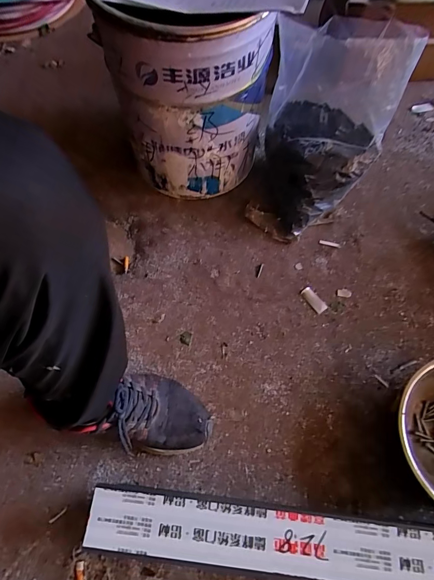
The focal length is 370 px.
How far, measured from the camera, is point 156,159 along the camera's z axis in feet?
2.297

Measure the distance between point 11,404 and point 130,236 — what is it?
1.222ft

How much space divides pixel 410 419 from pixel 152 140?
0.643 m

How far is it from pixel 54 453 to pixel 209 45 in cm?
63.8

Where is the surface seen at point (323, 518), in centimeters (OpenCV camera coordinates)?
(13.3, 28.6, 45.0)

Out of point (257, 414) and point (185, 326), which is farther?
point (185, 326)

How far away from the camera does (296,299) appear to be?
68.9 centimetres

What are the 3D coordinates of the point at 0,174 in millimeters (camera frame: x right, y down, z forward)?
(-106, -57, 179)

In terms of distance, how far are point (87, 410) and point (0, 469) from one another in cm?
25.1

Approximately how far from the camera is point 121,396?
1.677 ft

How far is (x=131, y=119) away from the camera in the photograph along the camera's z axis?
0.650 metres

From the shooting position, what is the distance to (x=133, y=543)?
0.439 m

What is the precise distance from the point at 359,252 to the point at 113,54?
54.8cm

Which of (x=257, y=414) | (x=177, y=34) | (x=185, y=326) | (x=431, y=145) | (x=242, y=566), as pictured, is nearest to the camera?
(x=242, y=566)

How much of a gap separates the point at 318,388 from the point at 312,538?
0.749 ft

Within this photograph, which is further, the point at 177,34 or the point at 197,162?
the point at 197,162

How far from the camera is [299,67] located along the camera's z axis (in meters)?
0.645

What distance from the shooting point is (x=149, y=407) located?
1.766 ft

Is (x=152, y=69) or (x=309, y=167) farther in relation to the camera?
(x=309, y=167)

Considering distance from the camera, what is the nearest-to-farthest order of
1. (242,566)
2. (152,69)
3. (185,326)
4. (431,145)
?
(242,566), (152,69), (185,326), (431,145)

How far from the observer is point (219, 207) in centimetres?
78.8

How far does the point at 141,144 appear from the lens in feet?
2.266

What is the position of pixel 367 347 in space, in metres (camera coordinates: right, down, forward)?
(0.267, 0.101, 0.648)
